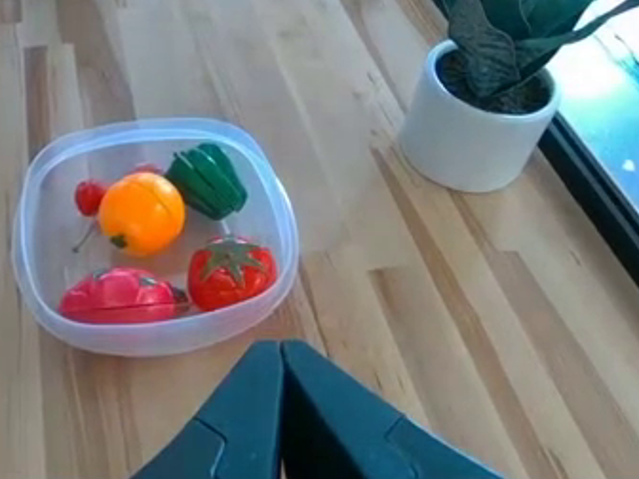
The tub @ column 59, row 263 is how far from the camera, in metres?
0.405 metres.
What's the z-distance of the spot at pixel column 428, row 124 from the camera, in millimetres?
486 millimetres.
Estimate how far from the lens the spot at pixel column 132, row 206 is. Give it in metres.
0.390 metres.
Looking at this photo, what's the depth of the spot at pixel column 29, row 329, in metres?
0.372 metres.
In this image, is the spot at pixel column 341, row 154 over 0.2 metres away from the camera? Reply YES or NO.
YES.
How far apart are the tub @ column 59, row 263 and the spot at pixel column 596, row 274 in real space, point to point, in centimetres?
38.4 centimetres.
